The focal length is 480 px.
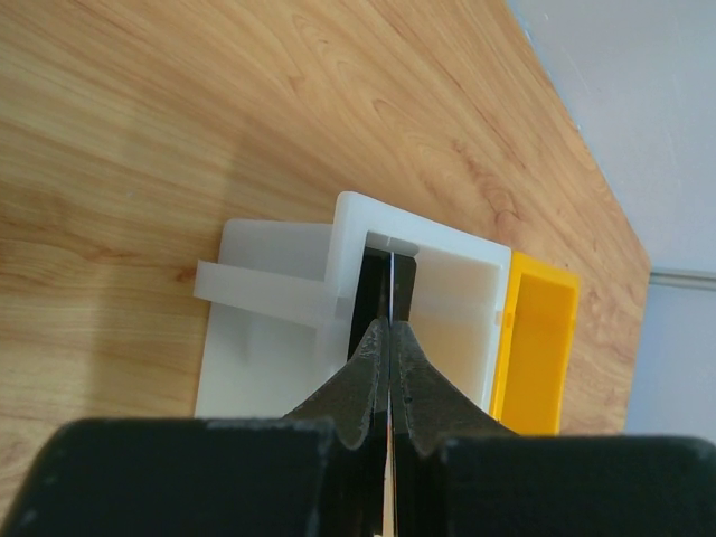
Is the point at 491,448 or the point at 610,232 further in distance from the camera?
the point at 610,232

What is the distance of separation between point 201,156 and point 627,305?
784mm

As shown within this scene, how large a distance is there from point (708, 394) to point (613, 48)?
0.750 metres

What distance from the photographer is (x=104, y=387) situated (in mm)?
176

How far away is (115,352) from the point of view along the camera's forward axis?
17.7cm

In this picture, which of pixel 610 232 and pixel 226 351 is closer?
pixel 226 351

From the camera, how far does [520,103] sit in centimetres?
40.1

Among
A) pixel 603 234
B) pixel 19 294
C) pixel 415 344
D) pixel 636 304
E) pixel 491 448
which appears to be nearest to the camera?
pixel 491 448

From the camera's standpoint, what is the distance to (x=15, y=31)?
0.148 m

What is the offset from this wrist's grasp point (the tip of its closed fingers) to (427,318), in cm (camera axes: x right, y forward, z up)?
(2.6, 9.9, -0.7)

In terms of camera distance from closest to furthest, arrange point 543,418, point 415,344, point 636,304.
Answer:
point 415,344, point 543,418, point 636,304

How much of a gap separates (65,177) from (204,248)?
5.4 centimetres

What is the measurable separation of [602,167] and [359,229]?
543 millimetres

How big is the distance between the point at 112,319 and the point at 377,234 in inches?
3.88

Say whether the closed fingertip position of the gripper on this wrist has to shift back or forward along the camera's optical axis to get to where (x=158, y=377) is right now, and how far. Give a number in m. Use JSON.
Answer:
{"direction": "forward", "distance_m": 0.041}

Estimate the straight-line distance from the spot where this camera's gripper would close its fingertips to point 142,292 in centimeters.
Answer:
9.5

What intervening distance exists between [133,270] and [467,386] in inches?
6.02

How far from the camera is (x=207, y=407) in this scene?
197mm

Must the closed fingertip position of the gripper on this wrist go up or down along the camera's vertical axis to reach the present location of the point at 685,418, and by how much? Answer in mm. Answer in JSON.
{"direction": "down", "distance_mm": 261}

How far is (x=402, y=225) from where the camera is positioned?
0.165 m

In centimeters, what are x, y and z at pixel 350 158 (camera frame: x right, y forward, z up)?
(-0.3, 25.6, 5.8)

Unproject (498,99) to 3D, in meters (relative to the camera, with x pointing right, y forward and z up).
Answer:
(0.110, 0.370, 0.132)

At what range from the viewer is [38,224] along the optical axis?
15.7 centimetres

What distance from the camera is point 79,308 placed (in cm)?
16.8

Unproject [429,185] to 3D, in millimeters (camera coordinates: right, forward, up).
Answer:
(47, 312, 54)

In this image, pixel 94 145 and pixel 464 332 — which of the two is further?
pixel 464 332

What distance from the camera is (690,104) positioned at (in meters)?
0.423
